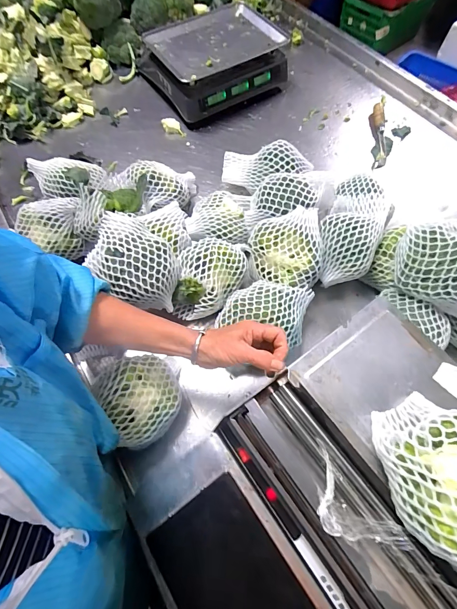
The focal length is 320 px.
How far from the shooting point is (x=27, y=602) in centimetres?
20.1

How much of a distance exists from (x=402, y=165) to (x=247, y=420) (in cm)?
73.8

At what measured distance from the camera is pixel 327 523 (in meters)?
0.333

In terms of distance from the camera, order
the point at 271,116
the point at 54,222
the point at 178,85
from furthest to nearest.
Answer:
the point at 271,116 > the point at 178,85 > the point at 54,222

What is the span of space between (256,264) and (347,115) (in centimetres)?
56.6

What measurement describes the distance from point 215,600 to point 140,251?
448 millimetres

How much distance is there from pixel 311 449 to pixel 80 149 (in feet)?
2.795

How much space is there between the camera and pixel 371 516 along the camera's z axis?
1.128 feet

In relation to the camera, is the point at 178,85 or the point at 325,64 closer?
the point at 178,85

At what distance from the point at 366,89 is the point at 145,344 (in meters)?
0.967

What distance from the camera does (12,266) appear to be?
241 millimetres

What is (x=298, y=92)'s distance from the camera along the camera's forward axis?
0.891m

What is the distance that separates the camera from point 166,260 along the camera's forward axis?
20.15 inches

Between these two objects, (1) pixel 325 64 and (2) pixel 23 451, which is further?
(1) pixel 325 64

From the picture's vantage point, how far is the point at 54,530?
0.219m

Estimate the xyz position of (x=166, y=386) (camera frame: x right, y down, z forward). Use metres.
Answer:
(-0.097, 0.126, 0.497)

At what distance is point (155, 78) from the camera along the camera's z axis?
847 millimetres

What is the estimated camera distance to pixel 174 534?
0.394m

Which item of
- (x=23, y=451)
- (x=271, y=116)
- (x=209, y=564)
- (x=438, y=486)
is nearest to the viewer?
(x=23, y=451)

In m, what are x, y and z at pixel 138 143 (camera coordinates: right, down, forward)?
(-0.232, -0.418, 0.803)

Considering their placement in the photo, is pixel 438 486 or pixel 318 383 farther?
pixel 318 383

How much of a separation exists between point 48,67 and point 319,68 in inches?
29.77

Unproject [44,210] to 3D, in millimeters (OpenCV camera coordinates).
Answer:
(-340, -175, 576)
